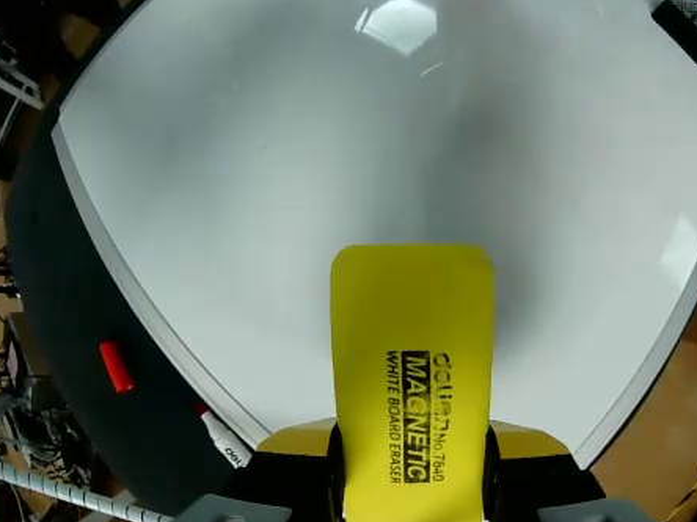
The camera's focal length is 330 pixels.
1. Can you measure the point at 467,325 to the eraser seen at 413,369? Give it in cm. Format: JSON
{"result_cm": 1.9}
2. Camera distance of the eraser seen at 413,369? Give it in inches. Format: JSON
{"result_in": 3.4}
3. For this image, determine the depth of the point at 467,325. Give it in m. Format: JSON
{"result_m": 0.086}
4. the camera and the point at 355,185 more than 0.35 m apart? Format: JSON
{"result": false}
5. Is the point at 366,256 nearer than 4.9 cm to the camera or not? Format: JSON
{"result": false}
